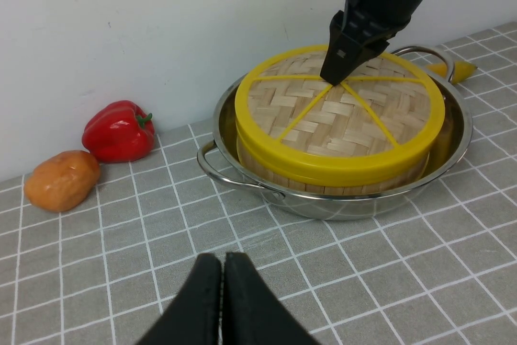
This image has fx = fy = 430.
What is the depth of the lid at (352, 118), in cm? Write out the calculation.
Real span ≈ 20.4 cm
Opposite edges: (235, 104), (440, 129)
Apparent span = √((440 − 235)² + (129 − 104)²) = 207 px
Depth = focal length × real span / apparent span = 430 × 20.4 / 207 = 42.4 cm
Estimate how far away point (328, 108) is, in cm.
43.9
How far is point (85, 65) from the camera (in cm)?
52.9
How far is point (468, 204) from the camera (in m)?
0.451
